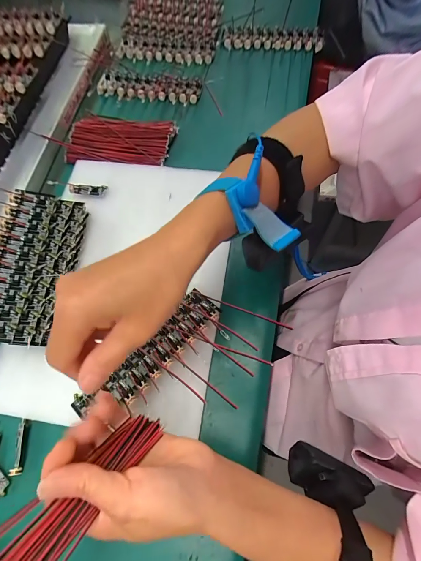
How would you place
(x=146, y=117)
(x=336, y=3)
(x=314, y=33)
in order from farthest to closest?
(x=336, y=3), (x=314, y=33), (x=146, y=117)

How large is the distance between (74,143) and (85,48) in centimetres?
25.6

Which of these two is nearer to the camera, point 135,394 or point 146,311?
point 146,311

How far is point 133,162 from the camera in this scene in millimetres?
406

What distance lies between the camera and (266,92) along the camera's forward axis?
46.7 centimetres

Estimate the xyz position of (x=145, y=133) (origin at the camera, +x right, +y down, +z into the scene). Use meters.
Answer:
(-0.086, -0.190, 0.411)

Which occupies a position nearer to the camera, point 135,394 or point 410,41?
point 135,394

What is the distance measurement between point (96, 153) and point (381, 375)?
16.61 inches

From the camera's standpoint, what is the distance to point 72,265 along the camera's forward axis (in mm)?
324

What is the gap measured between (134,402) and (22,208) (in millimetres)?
237

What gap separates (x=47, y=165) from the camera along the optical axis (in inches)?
16.17

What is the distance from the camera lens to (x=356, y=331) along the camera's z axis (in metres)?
0.255

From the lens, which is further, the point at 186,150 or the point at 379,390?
the point at 186,150

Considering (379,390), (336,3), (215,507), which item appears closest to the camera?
(215,507)

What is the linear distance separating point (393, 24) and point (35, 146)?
3.105 ft

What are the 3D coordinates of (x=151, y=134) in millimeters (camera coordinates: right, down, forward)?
(-78, -188, 410)

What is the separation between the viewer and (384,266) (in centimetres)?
25.1

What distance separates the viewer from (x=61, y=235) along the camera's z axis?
0.319 metres

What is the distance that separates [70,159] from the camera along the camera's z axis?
1.373ft

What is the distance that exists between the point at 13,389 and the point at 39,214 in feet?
0.591

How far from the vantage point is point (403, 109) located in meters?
0.213

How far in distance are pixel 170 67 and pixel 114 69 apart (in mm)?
86

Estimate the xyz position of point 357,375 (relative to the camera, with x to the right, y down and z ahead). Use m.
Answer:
(0.119, 0.079, 0.227)
